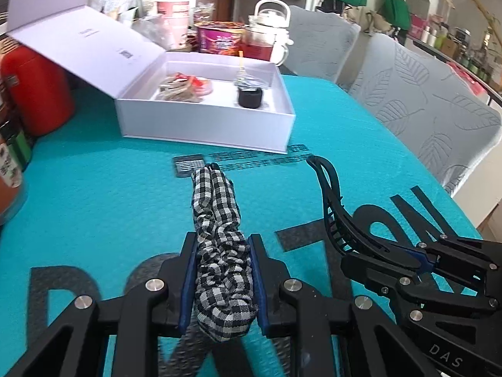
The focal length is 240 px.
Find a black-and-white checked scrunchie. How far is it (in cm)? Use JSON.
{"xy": [225, 308], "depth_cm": 8.0}
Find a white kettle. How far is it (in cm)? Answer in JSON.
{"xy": [268, 25], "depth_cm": 52.1}
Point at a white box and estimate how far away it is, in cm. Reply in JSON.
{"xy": [53, 22], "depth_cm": 24.9}
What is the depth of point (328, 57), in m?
0.701
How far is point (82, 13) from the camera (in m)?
0.309
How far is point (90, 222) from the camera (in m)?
0.203
